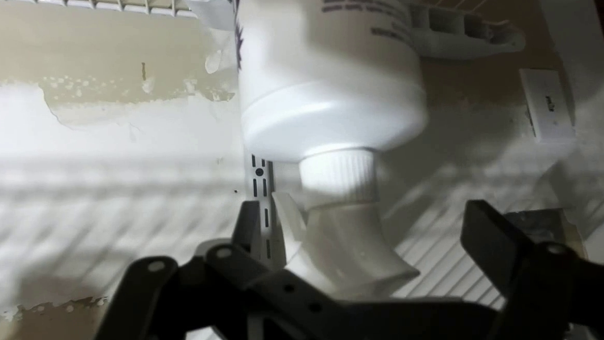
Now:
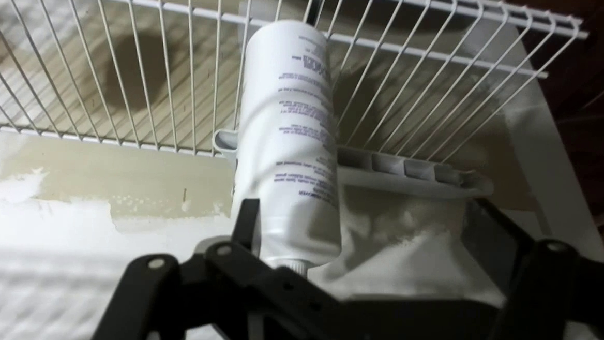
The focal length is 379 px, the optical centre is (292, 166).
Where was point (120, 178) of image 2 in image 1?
[49, 51]
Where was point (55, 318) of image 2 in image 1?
[2, 240]
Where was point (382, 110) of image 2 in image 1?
out of view
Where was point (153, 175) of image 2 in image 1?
[96, 45]
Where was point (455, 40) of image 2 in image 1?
out of view
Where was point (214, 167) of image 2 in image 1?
[179, 31]
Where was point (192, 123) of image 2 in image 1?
out of view
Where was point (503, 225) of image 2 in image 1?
on the gripper
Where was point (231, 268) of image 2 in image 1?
on the gripper
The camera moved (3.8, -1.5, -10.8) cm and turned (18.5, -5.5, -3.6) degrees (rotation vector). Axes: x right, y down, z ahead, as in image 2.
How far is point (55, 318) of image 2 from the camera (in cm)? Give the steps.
Match in image 1: (2, 240)
Lens distortion: small
Corrected for the turn = (2, 240) rotated by (-18.5, 5.5, 3.6) degrees = (20, 351)
Parallax in x = 20 − 55 = -35 px
Pixels from centre = 20 − 292 = -272 px
Depth = (focal length × move right − pixels from centre × move ahead) / parallax = (379 × 3.8 − (-272) × (-10.8)) / (-35) = (1440.2 − 2937.6) / (-35) = -1497.4 / (-35) = 42.8 cm
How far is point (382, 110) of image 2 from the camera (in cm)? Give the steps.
Match in image 1: out of view, so can't triangulate
Depth by eye ≈ 69.8 cm
